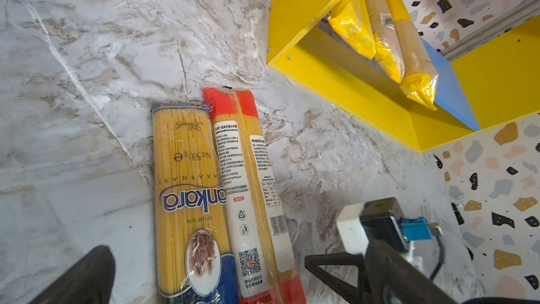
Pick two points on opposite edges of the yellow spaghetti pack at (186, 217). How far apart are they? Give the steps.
Actual size ≈ 7.5 cm
Edge pixels: (155, 220), (225, 215)
Size in the image = √((225 - 155)² + (220 - 215)²) = 70 px
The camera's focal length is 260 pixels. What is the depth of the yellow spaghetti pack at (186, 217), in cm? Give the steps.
Distance = focal length · actual size / size in the image = 260 · 7.5 / 70 = 27.9 cm
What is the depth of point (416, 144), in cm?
68.2
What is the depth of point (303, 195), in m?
0.406
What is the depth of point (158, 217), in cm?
26.5
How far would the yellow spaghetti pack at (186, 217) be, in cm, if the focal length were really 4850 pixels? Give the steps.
Distance = focal length · actual size / size in the image = 4850 · 7.5 / 70 = 519.6 cm
